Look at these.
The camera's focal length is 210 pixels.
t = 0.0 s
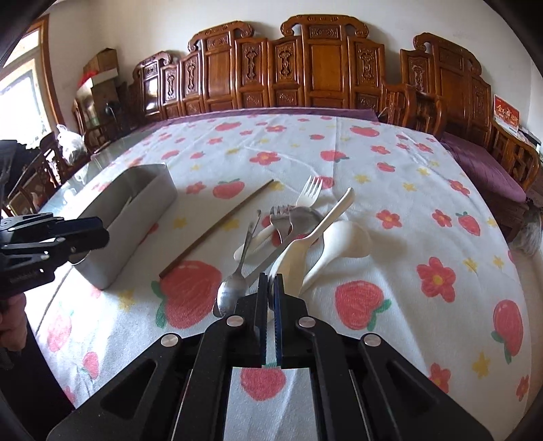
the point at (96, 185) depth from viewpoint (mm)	434
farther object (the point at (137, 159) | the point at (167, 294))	point at (137, 159)
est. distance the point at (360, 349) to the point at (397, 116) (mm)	905
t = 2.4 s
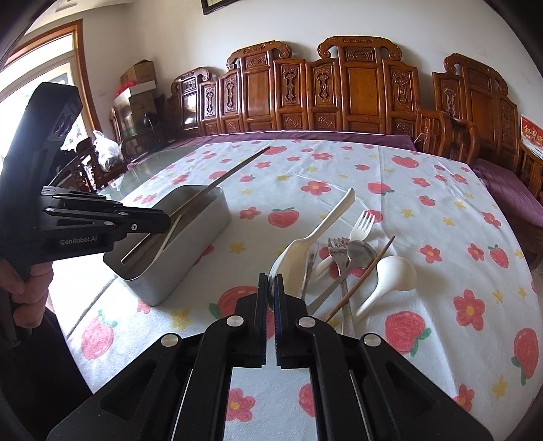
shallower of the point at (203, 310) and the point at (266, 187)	point at (203, 310)
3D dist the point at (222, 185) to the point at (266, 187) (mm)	112
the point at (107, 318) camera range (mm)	212
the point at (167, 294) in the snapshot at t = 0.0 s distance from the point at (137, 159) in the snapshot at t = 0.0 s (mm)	492
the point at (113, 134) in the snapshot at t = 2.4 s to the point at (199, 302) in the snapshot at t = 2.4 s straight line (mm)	2316
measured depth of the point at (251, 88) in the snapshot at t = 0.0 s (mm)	1107
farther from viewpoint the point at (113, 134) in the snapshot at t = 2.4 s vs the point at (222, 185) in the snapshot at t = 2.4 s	point at (113, 134) in the snapshot at t = 2.4 s
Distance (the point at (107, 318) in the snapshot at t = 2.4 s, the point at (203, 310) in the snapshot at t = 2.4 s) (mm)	161
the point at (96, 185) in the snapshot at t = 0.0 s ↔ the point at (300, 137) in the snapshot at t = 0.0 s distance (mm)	569
